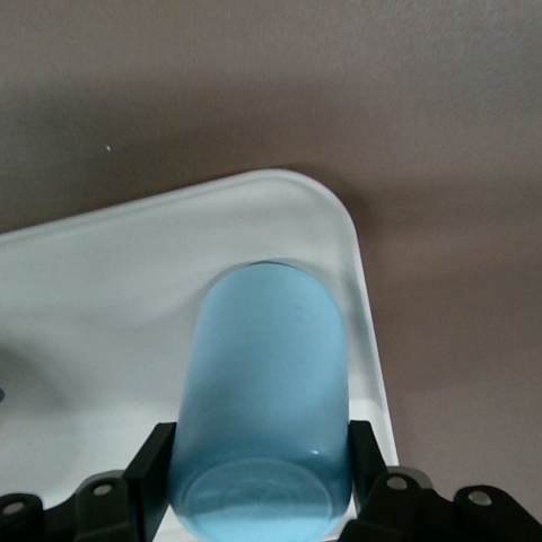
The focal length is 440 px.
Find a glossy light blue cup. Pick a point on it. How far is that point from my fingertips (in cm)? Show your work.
Where the fingertips would meet: pixel (264, 441), depth ≈ 16.4 cm
Glossy light blue cup: pixel (261, 469), depth ≈ 12.1 cm
Forward = object depth − fingertip depth = 12.1 − 16.4 = -4.3 cm
Right of the fingertips ≈ 0.2 cm
Down from the fingertips ≈ -0.9 cm
Straight-line distance = √(forward² + right² + down²) = √((-4.3)² + 0.2² + (-0.9)²) = 4.4 cm
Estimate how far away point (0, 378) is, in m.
0.215
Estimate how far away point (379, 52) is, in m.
0.157
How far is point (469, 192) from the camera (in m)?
0.180
